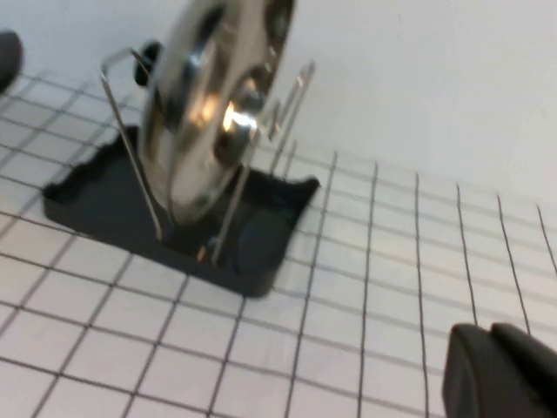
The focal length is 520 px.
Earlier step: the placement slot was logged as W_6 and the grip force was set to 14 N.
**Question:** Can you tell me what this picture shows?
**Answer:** A shiny metal lid stands upright in a black rack with wire supports on a white tiled surface.

**Question:** Judging by depth only, is the point at column 362, row 131 nearer to the viewer than the point at column 243, row 49? Return JSON.
**Answer:** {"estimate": false}

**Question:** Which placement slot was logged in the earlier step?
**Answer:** The placement slot was logged as W_6.

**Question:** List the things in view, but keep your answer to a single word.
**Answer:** Kitchenware

**Question:** Tell me the distance between the camera and the lid at column 205, row 104. Give it in cm. A rough figure will do. Return JSON.
**Answer:** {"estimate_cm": 44}

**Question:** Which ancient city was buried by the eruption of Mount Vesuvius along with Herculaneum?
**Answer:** Pompeii

**Question:** Could you figure out which of the point at column 129, row 91 and the point at column 304, row 338 is farther away? Return JSON.
**Answer:** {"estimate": "point at column 129, row 91"}

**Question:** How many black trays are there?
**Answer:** There is one black tray.

**Question:** Along the viewing direction, how far away is the rack at column 252, row 252 (cm)? A rough figure will do. Return JSON.
**Answer:** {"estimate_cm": 45}

